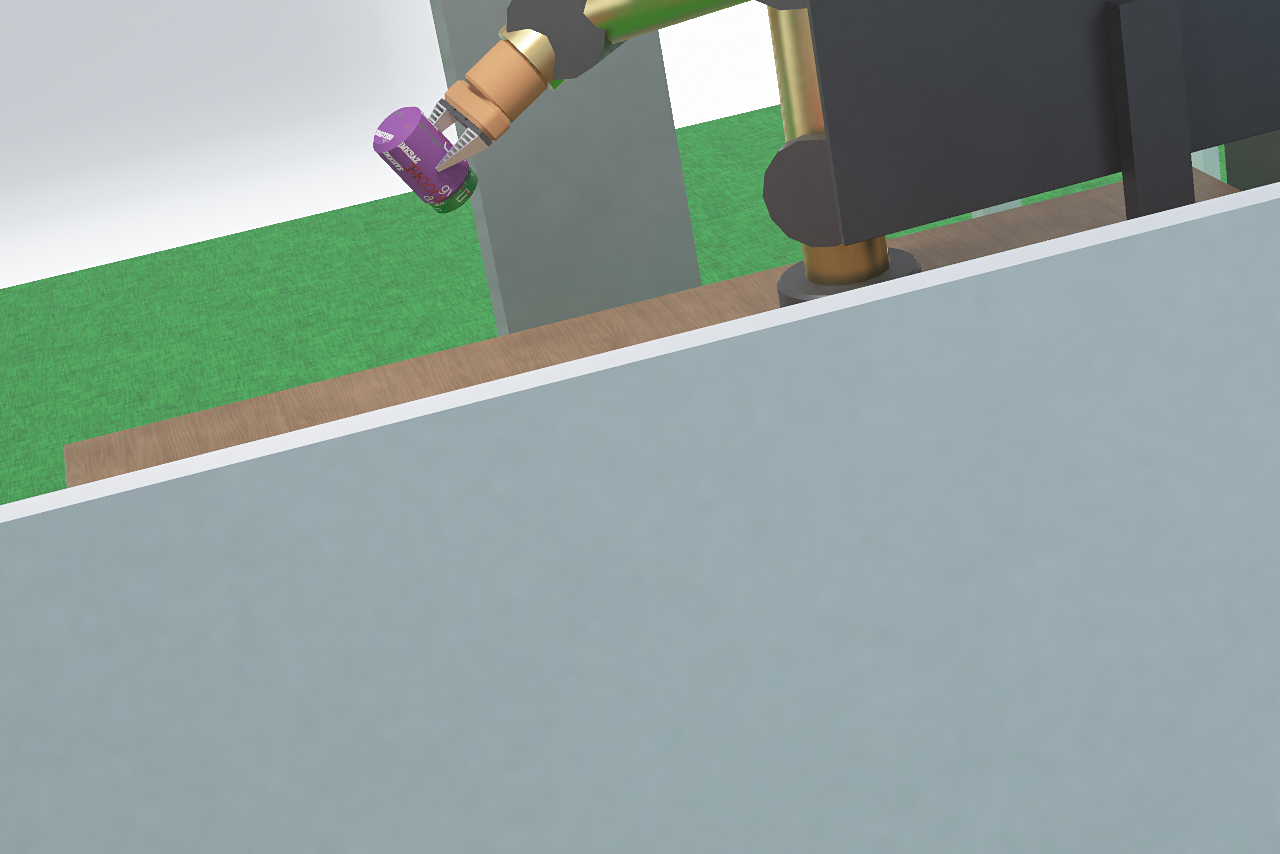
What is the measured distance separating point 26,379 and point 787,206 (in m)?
3.449

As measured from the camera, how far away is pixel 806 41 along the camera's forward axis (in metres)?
2.136

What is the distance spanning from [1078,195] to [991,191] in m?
0.418

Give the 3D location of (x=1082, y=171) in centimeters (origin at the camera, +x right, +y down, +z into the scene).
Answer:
(38.7, -22.3, 208.9)

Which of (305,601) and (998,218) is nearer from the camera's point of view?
(305,601)

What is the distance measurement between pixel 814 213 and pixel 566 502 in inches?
46.56

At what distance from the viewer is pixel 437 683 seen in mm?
1054

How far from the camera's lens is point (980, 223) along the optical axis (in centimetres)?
242.9

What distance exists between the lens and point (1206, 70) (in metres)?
2.095

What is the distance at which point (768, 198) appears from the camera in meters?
2.195

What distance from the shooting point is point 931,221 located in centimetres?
206.0

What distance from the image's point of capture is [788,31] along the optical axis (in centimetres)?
214.1

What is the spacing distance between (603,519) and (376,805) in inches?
6.48

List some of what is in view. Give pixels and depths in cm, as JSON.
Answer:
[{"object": "jar", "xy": [420, 158], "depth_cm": 233.2}]

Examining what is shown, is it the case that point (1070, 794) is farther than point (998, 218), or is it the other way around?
point (998, 218)

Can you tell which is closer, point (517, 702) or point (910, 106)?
point (517, 702)

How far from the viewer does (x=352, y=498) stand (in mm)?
1015

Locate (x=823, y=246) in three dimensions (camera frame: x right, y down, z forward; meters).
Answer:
(0.169, -0.166, 2.196)
